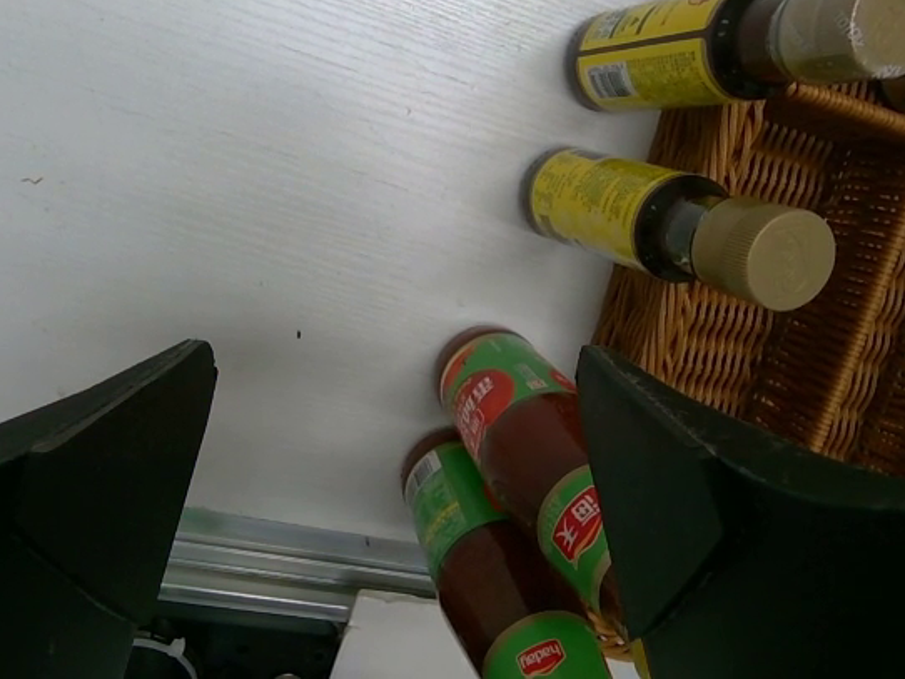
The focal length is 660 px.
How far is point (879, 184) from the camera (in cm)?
30.4
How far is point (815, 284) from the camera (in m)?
0.175
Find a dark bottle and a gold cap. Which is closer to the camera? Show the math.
Dark bottle: at (725, 44), depth: about 20.1 cm
Gold cap: at (763, 252), depth: about 17.0 cm
Comparison: 17.0 < 20.1
Closer to the camera: gold cap
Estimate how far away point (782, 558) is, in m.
0.064
